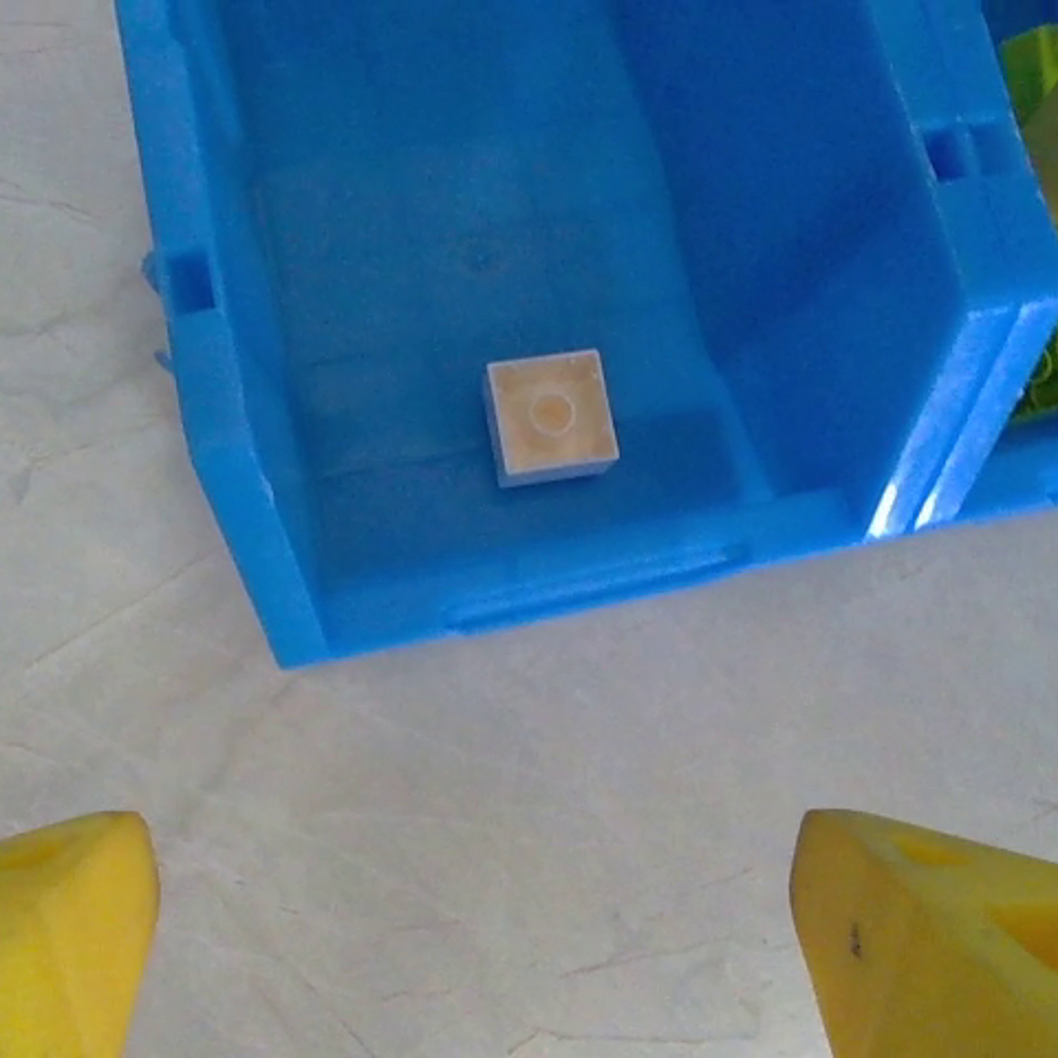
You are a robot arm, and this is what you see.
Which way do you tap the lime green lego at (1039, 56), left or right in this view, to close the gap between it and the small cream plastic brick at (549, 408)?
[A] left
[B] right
A
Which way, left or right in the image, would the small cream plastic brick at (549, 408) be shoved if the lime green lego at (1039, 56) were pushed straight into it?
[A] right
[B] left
B
